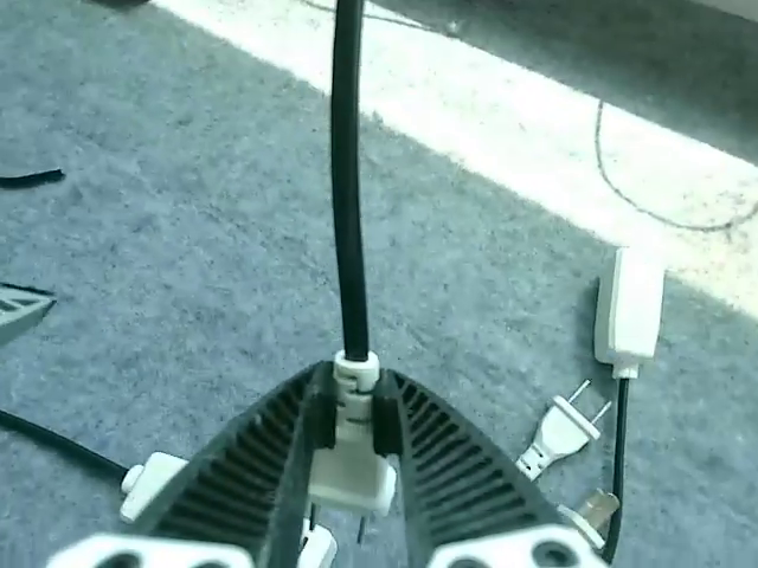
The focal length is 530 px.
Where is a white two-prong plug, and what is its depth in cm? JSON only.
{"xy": [347, 473], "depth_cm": 12.7}
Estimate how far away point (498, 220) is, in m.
0.280
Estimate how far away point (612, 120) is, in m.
0.310
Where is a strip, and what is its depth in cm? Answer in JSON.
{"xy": [143, 481], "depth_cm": 20.6}
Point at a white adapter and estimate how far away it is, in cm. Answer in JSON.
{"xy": [628, 304], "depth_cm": 22.9}
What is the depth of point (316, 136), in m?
0.303
